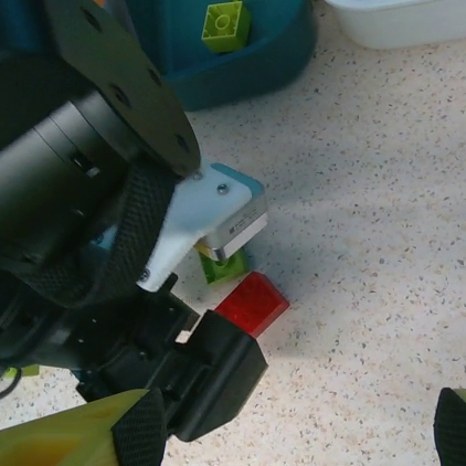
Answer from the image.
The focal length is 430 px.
Operator: Estimate the left/right move needed to align the gripper with the small green brick @ (219, 271). Answer in mm. No need to be exact. Count right as positive.
Robot: -57
Operator: How far to go forward till I'm level with the white rounded plastic tub @ (383, 14) (mm)? No need to be exact.
Robot: 237
Operator: From the camera, how far is the small green brick @ (219, 271) (mm)? No need to be exact.
Robot: 322
Operator: Do I correct left or right to get aligned with the white rounded plastic tub @ (383, 14)?
Robot: right
